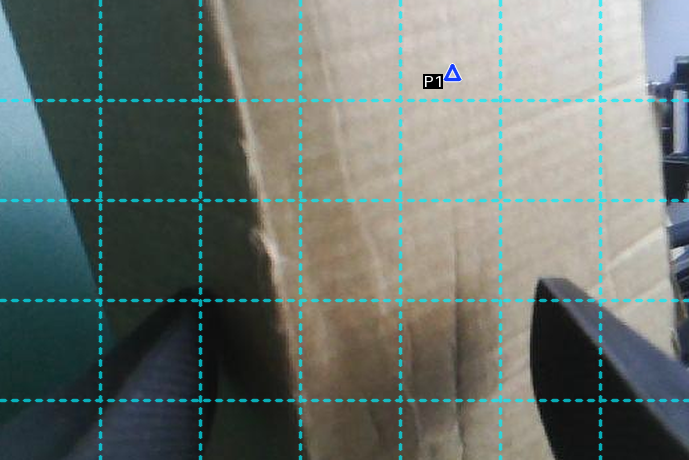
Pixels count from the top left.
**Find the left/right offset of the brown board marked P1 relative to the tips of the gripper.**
Right: 15 millimetres.

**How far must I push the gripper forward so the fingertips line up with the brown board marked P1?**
21 millimetres.

